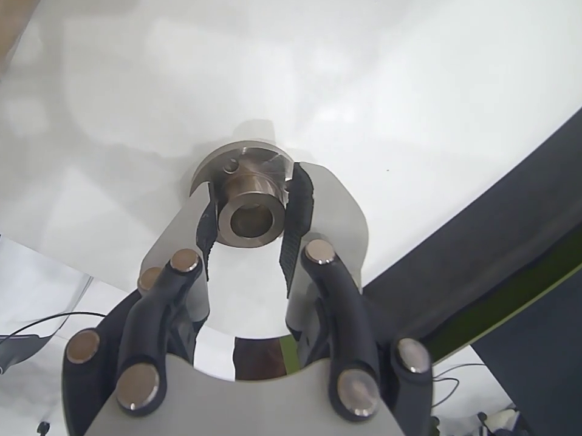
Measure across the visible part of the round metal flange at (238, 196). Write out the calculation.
True span ~ 4.7 cm
Endpoints: (231, 245), (247, 141)
Span in pixels = sqrt((247 - 231)**2 + (245 - 141)**2) = 105 px
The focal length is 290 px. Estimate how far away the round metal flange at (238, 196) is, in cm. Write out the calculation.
Depth = focal length * true span / span in pixels = 290 * 4.7 / 105 = 13.0 cm
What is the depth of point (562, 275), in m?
0.459
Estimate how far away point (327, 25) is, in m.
0.112
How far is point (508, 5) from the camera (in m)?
0.111
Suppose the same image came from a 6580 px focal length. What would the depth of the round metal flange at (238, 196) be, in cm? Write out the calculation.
Depth = focal length * true span / span in pixels = 6580 * 4.7 / 105 = 294.5 cm
